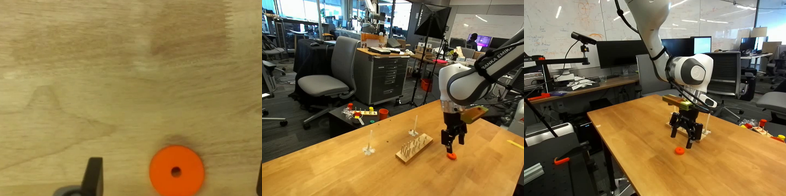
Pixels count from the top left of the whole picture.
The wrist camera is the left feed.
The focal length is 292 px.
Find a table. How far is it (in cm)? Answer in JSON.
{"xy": [108, 88], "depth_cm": 21.3}
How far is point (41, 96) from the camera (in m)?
0.215
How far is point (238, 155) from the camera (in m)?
0.206
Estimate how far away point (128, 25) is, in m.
0.215
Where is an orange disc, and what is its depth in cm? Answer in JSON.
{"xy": [176, 184], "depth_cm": 20.1}
